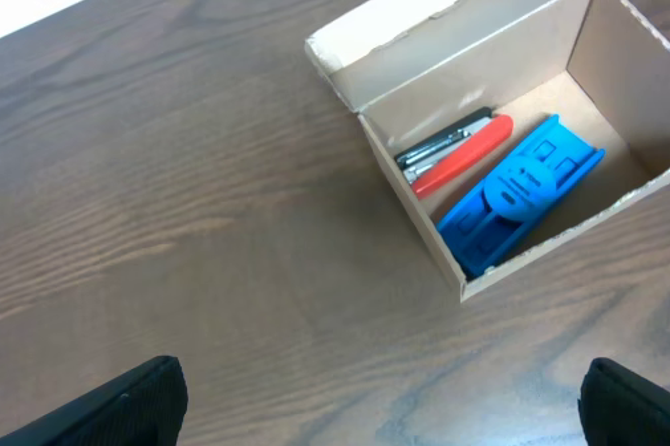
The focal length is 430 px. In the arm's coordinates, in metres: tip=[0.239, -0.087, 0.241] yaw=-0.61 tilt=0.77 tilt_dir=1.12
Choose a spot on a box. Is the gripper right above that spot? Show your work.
Box: pixel (536, 53)
Where the gripper would land: (427, 369)
Offset right in the image ≈ 0.096 m
Offset up in the image ≈ 0.238 m
Image right, in the arm's axes = (cos(yaw), sin(yaw)) = (cos(-0.61), sin(-0.61)) = (0.820, -0.573)
Image up, in the arm's axes = (-sin(yaw), cos(yaw)) = (0.573, 0.820)
Move = offset right * image right + offset up * image up = 0.096 * (0.820, -0.573) + 0.238 * (0.573, 0.820) = (0.215, 0.140) m
New position = tip + move = (0.239, -0.087) + (0.215, 0.140) = (0.454, 0.053) m
Distance to move = sqrt(0.215^2 + 0.140^2) = 0.257 m
Lined up (within 0.02 m)? 0.257 >= 0.02, so no
